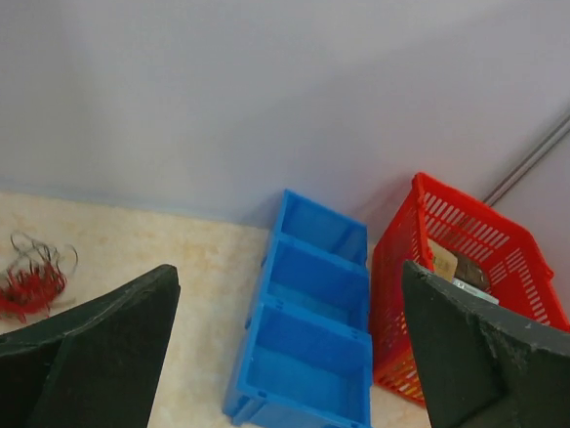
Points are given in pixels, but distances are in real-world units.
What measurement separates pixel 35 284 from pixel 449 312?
1.986 feet

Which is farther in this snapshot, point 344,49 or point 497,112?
point 497,112

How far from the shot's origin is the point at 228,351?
627mm

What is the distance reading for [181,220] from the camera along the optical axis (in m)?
0.793

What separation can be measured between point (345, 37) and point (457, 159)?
433 mm

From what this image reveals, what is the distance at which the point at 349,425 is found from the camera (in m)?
0.500

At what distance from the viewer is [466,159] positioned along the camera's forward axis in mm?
896

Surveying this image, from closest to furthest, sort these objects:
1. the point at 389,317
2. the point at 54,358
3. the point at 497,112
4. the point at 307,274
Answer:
the point at 54,358 → the point at 389,317 → the point at 307,274 → the point at 497,112

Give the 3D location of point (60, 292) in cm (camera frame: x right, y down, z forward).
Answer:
(-34.1, 11.9, 57.0)

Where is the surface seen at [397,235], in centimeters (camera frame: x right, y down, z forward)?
(24.3, 4.8, 82.3)

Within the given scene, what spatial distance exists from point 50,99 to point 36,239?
229mm

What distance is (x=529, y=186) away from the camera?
3.015 feet

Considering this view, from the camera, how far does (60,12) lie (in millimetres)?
515

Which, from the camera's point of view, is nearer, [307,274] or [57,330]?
[57,330]

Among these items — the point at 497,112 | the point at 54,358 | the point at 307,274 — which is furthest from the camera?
the point at 497,112

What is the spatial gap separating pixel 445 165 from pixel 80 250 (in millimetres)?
788

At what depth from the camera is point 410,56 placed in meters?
0.678

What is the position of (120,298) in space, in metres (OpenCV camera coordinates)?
(-0.045, 0.023, 0.104)

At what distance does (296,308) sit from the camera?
1.983ft

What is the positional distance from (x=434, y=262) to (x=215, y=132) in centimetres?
50.9

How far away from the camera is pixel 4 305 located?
52.1 cm

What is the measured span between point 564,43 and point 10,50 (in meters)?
0.946

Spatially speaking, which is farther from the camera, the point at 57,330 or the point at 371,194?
the point at 371,194
